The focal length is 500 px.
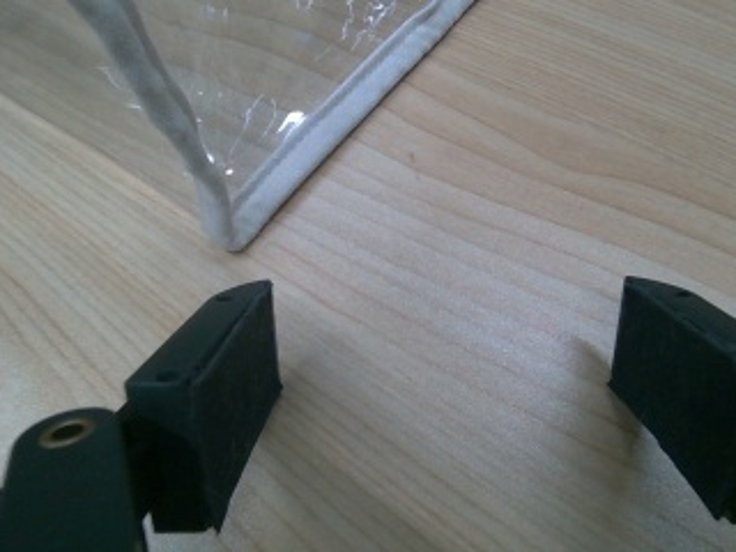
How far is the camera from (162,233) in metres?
0.128

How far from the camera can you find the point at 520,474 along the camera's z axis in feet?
0.311

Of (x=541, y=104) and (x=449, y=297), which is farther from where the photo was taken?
(x=541, y=104)

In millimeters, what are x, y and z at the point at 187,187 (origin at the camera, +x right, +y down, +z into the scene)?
(-47, -23, 135)

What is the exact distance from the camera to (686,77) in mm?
147

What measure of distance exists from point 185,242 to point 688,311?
109mm

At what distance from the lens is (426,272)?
0.118m

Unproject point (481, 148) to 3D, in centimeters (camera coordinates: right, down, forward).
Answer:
(3.2, -3.5, 13.6)

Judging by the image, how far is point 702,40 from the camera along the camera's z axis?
15.4 centimetres

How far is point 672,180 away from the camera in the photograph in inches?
5.01

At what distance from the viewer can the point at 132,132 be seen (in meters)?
0.147

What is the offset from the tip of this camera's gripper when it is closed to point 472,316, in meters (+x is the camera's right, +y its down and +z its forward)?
(0.006, 0.003, 0.001)

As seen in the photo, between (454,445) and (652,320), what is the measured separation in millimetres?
44

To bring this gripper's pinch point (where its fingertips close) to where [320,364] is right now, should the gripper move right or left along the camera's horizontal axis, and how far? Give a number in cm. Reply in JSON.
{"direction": "left", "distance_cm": 2.7}

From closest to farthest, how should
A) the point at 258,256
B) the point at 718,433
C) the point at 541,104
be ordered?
the point at 718,433
the point at 258,256
the point at 541,104

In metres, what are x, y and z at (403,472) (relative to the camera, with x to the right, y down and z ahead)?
(0.007, 0.038, 0.097)

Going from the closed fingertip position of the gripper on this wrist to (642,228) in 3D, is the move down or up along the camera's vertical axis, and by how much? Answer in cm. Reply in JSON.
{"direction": "up", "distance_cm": 1.8}

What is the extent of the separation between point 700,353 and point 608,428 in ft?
0.124

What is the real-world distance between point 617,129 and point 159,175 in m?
0.127

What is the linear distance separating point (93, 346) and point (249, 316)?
0.057 m

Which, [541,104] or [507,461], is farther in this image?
[541,104]

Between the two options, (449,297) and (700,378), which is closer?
(700,378)

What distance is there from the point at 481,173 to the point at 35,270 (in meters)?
0.113

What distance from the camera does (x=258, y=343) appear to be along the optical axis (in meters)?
0.081

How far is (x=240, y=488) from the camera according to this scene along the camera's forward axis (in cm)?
9.7

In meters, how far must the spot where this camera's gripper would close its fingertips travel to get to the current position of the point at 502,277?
0.016

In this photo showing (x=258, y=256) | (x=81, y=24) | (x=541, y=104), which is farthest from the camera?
(x=81, y=24)
